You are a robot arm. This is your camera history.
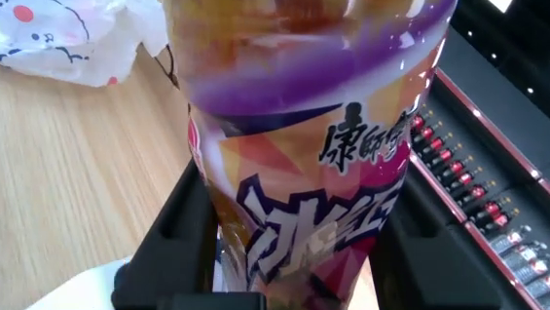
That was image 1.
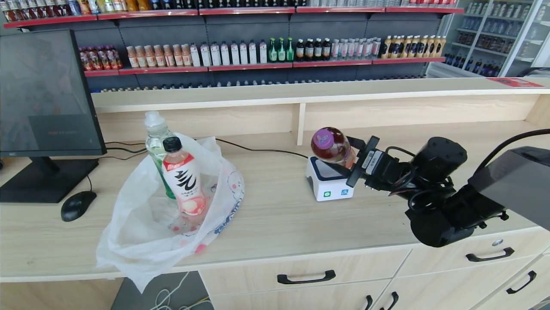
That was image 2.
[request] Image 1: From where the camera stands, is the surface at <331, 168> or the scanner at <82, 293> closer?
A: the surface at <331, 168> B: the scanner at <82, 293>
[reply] A: the surface at <331, 168>
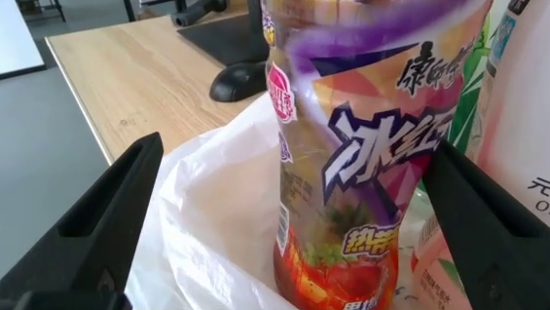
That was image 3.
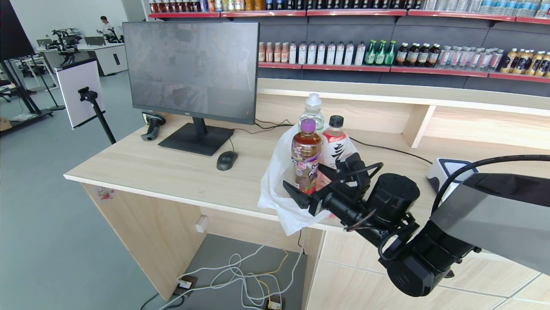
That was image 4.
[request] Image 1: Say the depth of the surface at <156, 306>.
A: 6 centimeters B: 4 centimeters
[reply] A: 6 centimeters
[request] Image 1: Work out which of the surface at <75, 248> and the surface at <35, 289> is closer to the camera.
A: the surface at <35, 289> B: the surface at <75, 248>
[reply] A: the surface at <35, 289>
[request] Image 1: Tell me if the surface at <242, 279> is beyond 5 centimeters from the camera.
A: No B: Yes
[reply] B: Yes
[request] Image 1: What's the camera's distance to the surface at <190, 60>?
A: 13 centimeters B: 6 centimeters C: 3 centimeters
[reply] B: 6 centimeters
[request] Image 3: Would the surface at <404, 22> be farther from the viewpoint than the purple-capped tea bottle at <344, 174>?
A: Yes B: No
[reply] B: No
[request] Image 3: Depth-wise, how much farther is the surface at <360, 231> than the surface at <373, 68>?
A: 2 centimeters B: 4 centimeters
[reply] B: 4 centimeters
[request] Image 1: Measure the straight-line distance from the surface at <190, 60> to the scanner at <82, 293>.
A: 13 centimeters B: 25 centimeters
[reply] A: 13 centimeters
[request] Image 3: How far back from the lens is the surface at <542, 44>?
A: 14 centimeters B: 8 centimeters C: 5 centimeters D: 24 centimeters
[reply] B: 8 centimeters
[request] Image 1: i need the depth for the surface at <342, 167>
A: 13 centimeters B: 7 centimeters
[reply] B: 7 centimeters
